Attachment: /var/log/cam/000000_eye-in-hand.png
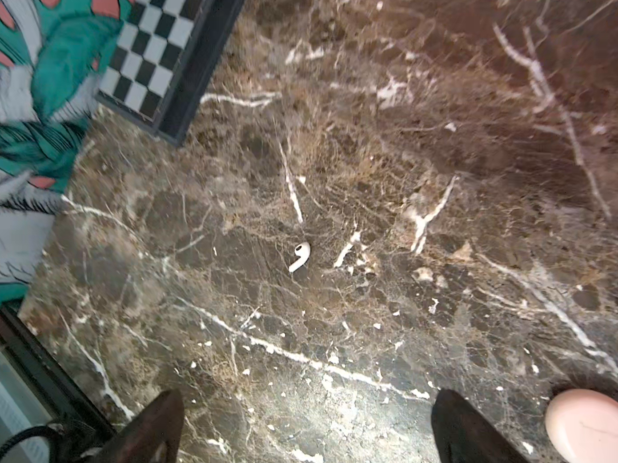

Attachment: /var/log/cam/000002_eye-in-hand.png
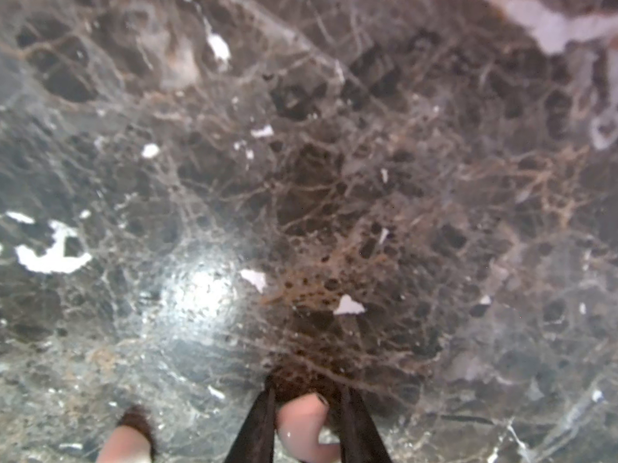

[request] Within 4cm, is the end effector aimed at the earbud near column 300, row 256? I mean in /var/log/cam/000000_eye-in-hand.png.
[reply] no
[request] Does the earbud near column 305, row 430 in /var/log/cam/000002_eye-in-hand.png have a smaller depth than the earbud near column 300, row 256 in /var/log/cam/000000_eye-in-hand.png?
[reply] yes
